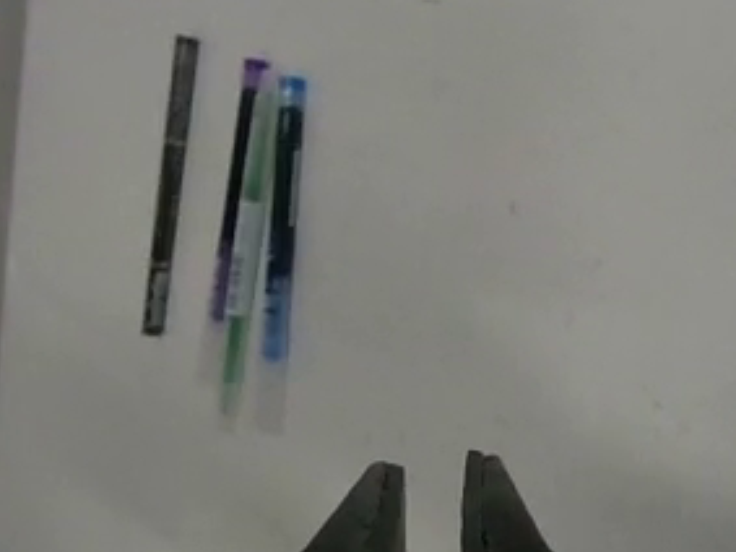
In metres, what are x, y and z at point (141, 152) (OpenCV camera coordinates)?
(-0.110, -0.060, 0.526)

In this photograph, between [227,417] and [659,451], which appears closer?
[659,451]

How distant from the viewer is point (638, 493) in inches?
10.76

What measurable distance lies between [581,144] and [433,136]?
6.7 centimetres

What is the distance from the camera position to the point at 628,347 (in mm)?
278

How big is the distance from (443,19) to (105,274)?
0.281 m

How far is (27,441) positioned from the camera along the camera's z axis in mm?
648

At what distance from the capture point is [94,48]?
1.889 ft

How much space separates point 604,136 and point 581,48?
0.091 ft

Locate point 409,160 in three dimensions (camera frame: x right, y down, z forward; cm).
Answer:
(1.5, -3.9, 35.7)

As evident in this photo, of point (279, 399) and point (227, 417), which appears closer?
point (279, 399)

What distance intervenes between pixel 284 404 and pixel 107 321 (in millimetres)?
175

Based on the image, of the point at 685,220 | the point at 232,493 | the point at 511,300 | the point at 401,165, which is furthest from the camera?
the point at 232,493

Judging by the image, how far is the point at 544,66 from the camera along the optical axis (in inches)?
12.10

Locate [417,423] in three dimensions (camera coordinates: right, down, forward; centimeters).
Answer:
(1.7, 5.0, 35.0)

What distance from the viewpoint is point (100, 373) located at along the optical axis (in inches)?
22.18

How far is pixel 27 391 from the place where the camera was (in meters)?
0.649

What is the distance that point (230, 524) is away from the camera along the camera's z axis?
1.479 ft

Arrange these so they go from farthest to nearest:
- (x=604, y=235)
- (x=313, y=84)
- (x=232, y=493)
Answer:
(x=232, y=493), (x=313, y=84), (x=604, y=235)

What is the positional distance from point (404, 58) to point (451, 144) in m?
0.040

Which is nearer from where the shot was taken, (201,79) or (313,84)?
(313,84)

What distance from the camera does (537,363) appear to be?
305 mm

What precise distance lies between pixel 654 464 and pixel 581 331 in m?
0.044
